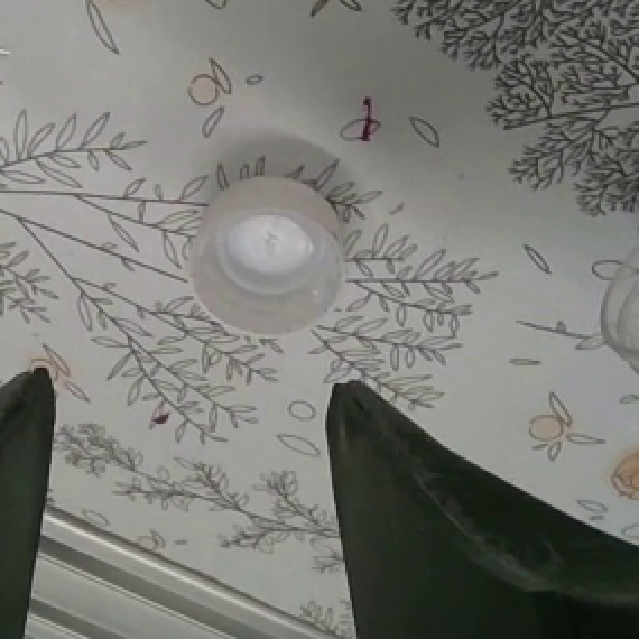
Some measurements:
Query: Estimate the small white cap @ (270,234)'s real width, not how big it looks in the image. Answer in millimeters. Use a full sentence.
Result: The width of the small white cap @ (270,234) is 30 millimeters.
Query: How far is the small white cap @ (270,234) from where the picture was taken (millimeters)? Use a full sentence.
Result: The small white cap @ (270,234) sits 173 millimeters from the camera.
